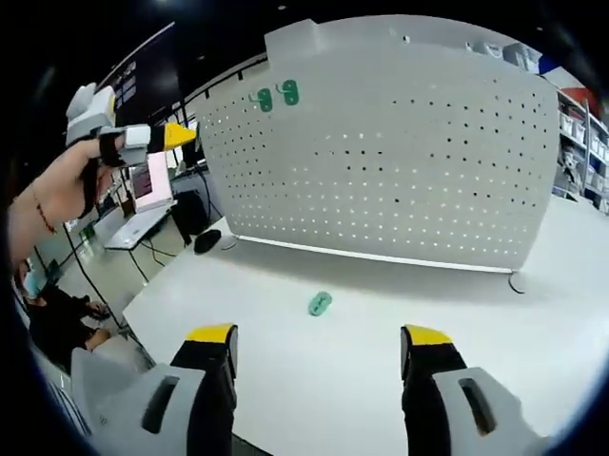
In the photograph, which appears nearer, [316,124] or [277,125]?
[316,124]

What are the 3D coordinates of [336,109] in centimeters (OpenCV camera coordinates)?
(2.9, -18.2, 25.4)

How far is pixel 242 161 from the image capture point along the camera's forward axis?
376 mm

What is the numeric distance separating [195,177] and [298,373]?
2.739 metres

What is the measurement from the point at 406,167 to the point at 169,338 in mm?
503

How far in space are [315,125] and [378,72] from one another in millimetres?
129

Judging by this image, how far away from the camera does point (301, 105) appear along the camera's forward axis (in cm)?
26.8

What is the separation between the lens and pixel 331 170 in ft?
1.037

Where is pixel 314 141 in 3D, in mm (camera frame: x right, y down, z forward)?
(-4, -148, 297)

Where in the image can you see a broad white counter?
[533, 322]

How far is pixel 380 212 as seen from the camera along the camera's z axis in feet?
1.058

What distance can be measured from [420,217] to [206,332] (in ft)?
1.047

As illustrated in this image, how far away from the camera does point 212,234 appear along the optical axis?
549 millimetres

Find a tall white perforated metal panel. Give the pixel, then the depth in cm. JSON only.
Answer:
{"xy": [400, 142], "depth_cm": 24.7}

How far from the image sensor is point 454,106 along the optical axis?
0.594ft

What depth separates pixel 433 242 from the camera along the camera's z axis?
0.309m

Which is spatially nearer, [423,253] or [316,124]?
[316,124]

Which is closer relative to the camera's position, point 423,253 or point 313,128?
point 313,128

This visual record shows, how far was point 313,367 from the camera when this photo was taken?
222 millimetres
